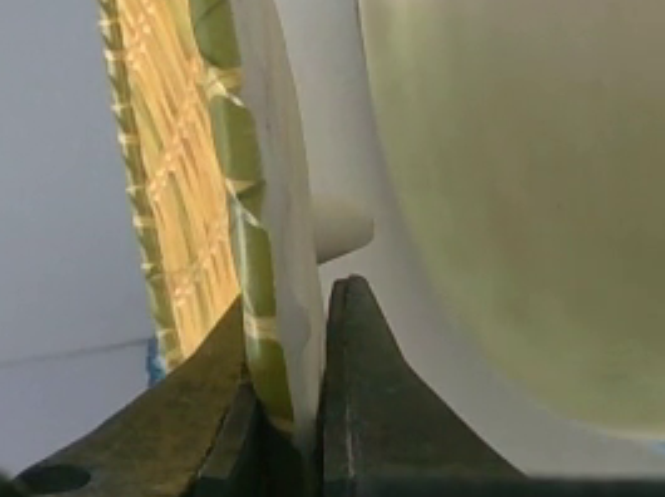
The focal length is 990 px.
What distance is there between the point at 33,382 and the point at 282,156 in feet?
3.48

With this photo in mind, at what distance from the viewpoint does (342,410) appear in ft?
0.31

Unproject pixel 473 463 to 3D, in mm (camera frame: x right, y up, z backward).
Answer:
(11, -17, -81)

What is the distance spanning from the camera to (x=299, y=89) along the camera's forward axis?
287 millimetres

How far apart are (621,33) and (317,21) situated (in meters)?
0.14

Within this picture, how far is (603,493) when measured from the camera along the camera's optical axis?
0.111ft

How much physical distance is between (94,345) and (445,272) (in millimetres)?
945

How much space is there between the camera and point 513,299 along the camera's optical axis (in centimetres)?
21.0

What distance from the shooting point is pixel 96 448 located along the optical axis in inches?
3.31

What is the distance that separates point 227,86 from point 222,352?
0.095 feet

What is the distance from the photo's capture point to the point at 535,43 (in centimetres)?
19.7

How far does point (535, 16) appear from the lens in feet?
0.64

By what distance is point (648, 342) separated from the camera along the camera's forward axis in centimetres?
16.7

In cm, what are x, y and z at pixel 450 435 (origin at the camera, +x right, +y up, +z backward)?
(1.0, -1.6, -8.6)

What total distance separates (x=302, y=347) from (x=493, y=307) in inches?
4.52

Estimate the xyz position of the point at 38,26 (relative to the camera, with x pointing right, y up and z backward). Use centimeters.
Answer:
(-19.0, 14.4, -63.0)

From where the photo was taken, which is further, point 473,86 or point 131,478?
point 473,86

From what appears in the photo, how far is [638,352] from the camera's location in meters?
0.17

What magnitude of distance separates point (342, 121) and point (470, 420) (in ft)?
0.30
